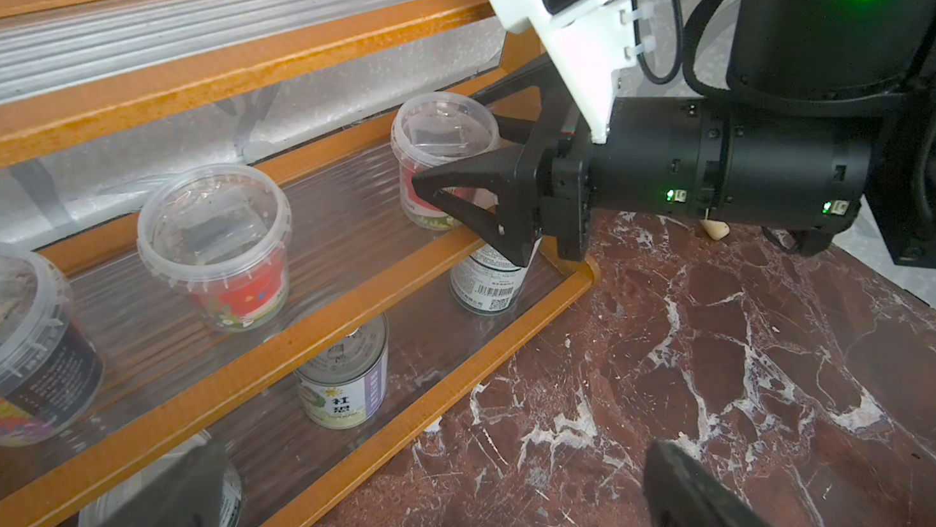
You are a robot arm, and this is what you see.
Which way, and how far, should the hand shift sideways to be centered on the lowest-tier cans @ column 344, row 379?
left by 58 mm
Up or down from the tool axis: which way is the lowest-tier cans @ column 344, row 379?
down
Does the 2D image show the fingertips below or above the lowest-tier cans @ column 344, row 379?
below
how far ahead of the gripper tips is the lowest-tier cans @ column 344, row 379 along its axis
152 mm
